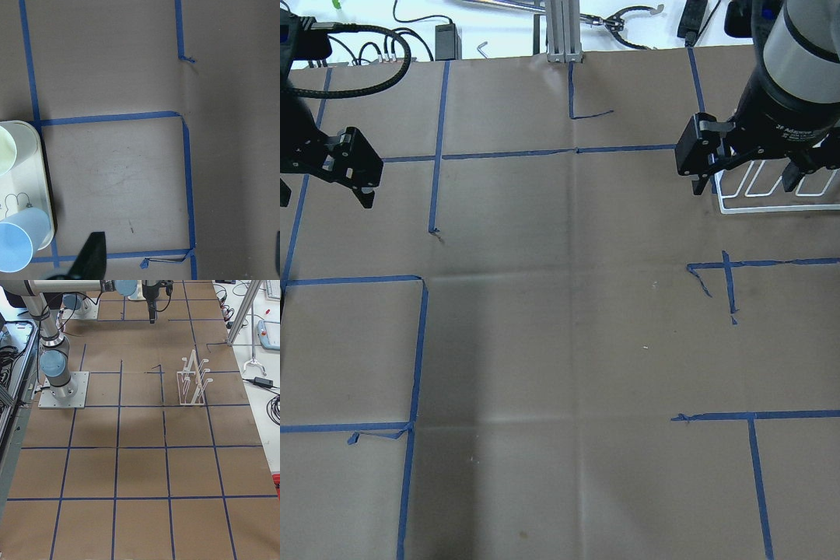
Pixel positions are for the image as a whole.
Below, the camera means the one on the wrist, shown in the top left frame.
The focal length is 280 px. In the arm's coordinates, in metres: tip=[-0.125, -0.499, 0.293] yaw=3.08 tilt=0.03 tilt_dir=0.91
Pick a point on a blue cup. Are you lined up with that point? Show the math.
Blue cup: at (9, 246)
Going straight down, the gripper lands at: (183, 148)
Error right in the picture ~ -0.276 m
Error up in the picture ~ -0.147 m
Picture right, in the arm's axes = (cos(yaw), sin(yaw)) = (cos(3.08), sin(3.08)) = (-0.998, 0.062)
Picture up, in the arm's axes = (-sin(yaw), cos(yaw)) = (-0.062, -0.998)
Move = error right * picture right + error up * picture up = -0.276 * (-0.998, 0.062) + (-0.147) * (-0.062, -0.998) = (0.285, 0.130) m
New position = tip + move = (-0.125, -0.499) + (0.285, 0.130) = (0.160, -0.369) m
Distance to move = sqrt(0.285**2 + 0.130**2) = 0.313 m
Lined up (within 0.02 m)? 0.313 >= 0.02, so no
